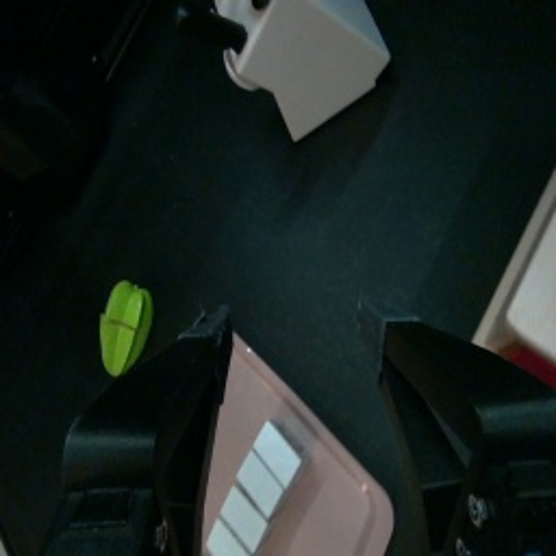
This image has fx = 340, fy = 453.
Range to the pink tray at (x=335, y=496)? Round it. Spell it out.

twenty-six centimetres

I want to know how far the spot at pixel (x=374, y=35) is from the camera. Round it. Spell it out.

twenty-seven centimetres

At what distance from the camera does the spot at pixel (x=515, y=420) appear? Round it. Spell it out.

seven centimetres

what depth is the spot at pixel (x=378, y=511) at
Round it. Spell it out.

twenty-five centimetres

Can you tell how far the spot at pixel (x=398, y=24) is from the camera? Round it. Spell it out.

thirty-one centimetres

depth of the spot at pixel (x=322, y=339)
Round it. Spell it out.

twenty-eight centimetres

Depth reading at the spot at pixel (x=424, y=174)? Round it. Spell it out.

twenty-eight centimetres

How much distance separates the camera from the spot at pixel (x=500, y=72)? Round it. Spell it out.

twenty-seven centimetres

